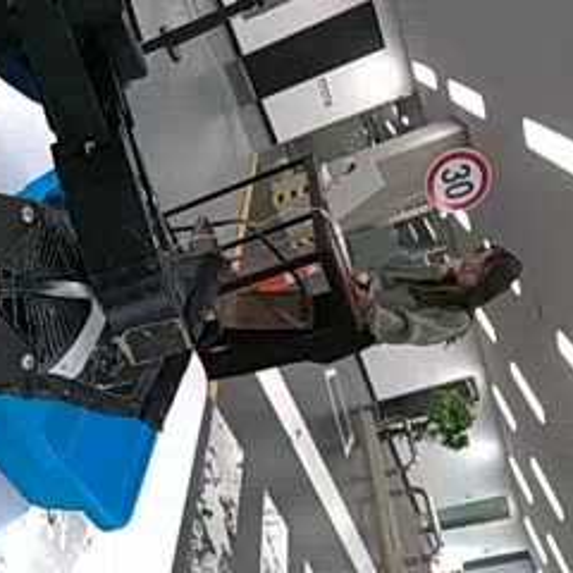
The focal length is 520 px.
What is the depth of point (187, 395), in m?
0.752
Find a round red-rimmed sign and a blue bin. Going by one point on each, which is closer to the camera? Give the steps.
Round red-rimmed sign: at (459, 180), depth ≈ 352.6 cm
Blue bin: at (91, 469), depth ≈ 44.0 cm
Depths: 44.0 < 352.6
Closer to the camera: blue bin
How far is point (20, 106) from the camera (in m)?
0.576
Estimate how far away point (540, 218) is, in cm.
444.3
